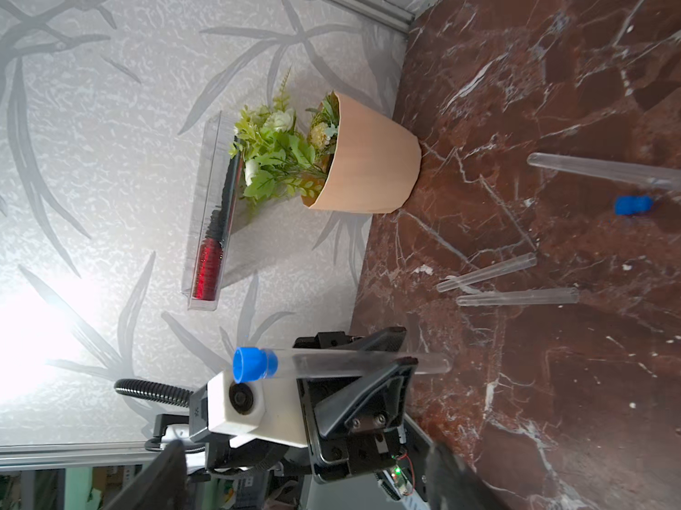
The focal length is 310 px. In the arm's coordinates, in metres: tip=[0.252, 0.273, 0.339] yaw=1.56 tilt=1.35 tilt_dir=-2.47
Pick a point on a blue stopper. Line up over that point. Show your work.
Blue stopper: at (629, 204)
Where the gripper would land: right of the picture
Gap right in the picture: about -0.021 m
Gap up in the picture: about 0.175 m
Picture right, in the arm's axes = (cos(yaw), sin(yaw)) = (cos(1.56), sin(1.56)) = (0.011, 1.000)
Picture up, in the arm's axes = (-sin(yaw), cos(yaw)) = (-1.000, 0.011)
Move = gap right * picture right + gap up * picture up = -0.021 * (0.011, 1.000) + 0.175 * (-1.000, 0.011) = (-0.175, -0.019) m
New position = tip + move = (0.252, 0.273) + (-0.175, -0.019) = (0.077, 0.254) m
Distance to move = sqrt((-0.175)^2 + (-0.019)^2) = 0.176 m
Lined up already (within 0.02 m)? 0.176 >= 0.02, so no
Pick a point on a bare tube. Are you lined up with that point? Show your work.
Bare tube: at (522, 261)
Where the gripper would land: right of the picture
Gap right in the picture: about -0.126 m
Gap up in the picture: about 0.170 m
Picture right, in the arm's axes = (cos(yaw), sin(yaw)) = (cos(1.56), sin(1.56)) = (0.011, 1.000)
Picture up, in the arm's axes = (-sin(yaw), cos(yaw)) = (-1.000, 0.011)
Move = gap right * picture right + gap up * picture up = -0.126 * (0.011, 1.000) + 0.170 * (-1.000, 0.011) = (-0.171, -0.124) m
New position = tip + move = (0.252, 0.273) + (-0.171, -0.124) = (0.081, 0.149) m
Distance to move = sqrt((-0.171)^2 + (-0.124)^2) = 0.211 m
Lined up (within 0.02 m)? 0.211 >= 0.02, so no
